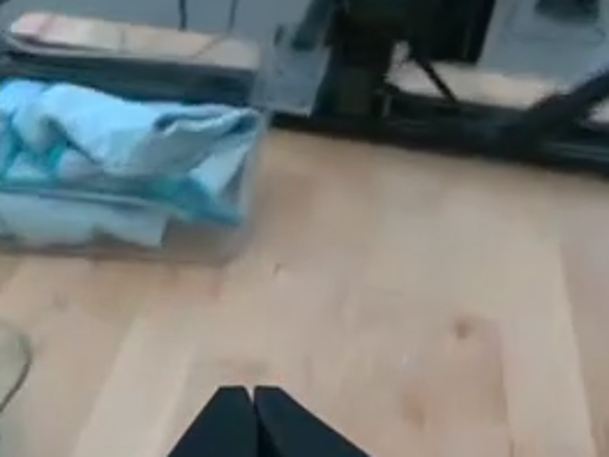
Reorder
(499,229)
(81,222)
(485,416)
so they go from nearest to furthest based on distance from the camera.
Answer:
(485,416) < (81,222) < (499,229)

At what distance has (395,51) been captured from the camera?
2.251 feet

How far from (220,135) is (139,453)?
22.8 centimetres

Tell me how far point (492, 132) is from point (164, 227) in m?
0.305

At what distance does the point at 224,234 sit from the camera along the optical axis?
55.6cm

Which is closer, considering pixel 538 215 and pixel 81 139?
pixel 81 139

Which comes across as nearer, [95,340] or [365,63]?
[95,340]

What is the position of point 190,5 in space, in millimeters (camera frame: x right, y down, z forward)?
(-454, -862, 2954)

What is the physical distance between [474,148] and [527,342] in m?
0.227

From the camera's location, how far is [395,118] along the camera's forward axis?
2.264 ft

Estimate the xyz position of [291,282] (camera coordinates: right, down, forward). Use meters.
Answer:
(-0.011, 0.038, 0.524)

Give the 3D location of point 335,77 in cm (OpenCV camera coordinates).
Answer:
(2.3, -13.0, 67.5)

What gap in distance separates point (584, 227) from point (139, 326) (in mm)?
358

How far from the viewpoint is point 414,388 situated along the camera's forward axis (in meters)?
0.458

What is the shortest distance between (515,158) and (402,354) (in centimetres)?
27.2

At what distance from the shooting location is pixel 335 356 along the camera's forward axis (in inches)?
18.52

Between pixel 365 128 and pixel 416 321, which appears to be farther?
pixel 365 128

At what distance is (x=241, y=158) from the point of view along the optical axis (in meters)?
0.526

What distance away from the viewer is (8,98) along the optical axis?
0.527m

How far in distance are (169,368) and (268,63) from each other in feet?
1.258

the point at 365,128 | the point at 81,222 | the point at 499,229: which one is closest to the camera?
the point at 81,222

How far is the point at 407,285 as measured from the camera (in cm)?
53.7

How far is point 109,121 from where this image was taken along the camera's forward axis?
0.501m
